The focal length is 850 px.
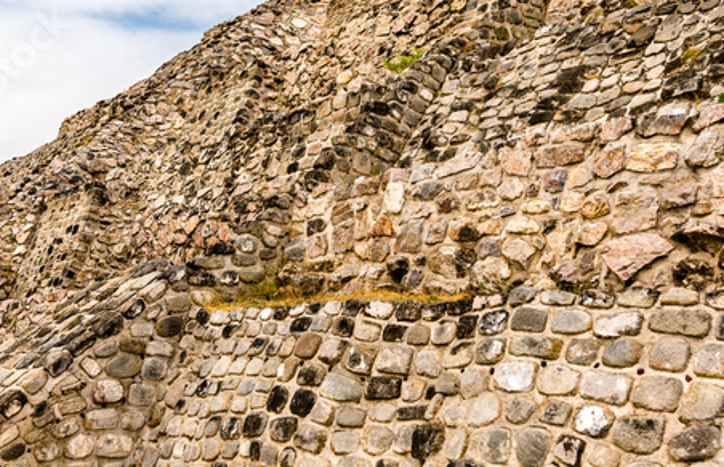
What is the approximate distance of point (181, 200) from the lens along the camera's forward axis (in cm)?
1237

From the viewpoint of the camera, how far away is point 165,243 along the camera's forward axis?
11.9 meters

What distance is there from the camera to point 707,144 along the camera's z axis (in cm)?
480

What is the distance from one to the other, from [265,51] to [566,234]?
10357mm

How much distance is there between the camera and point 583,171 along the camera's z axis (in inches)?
210

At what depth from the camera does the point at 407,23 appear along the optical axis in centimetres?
1158

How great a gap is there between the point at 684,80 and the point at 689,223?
107 cm

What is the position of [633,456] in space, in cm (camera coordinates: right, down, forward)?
(118, 96, 389)

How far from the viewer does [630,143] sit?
518cm

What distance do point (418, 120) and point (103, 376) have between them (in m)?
4.13

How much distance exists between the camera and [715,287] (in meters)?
4.40

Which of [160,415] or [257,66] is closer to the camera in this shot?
[160,415]

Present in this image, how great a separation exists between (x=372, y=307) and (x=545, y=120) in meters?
1.79

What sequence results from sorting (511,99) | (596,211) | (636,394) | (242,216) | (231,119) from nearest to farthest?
(636,394) → (596,211) → (511,99) → (242,216) → (231,119)

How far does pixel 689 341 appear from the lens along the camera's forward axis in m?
3.96

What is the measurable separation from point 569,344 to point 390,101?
4666 millimetres

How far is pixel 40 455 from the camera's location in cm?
627

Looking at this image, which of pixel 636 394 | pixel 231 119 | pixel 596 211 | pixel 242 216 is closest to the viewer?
pixel 636 394

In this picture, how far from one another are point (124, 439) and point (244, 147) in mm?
5851

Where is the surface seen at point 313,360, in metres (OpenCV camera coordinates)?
(-0.33, 0.81, 5.62)

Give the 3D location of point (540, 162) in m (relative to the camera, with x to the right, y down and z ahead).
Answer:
(1.18, -0.49, 5.67)

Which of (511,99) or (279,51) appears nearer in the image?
(511,99)

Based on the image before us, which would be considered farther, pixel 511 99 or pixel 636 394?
pixel 511 99
